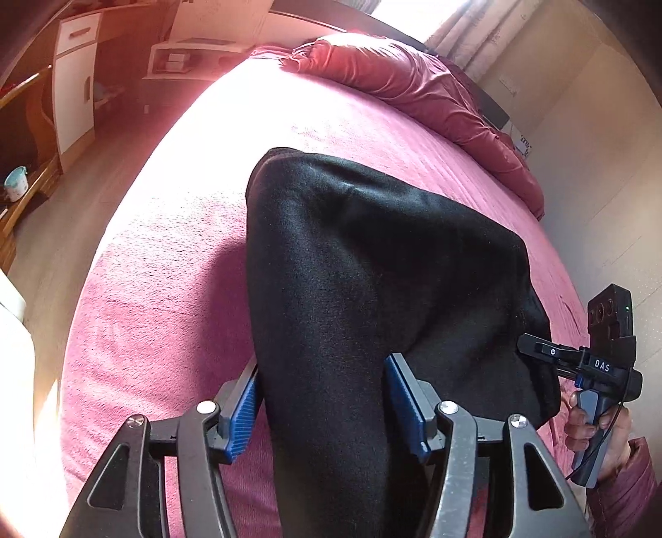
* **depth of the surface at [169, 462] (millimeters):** 91
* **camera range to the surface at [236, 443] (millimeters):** 69
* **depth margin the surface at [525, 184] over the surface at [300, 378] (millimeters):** 878
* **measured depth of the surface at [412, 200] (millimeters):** 177
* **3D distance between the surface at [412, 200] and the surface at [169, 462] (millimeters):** 233
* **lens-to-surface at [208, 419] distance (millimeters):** 70
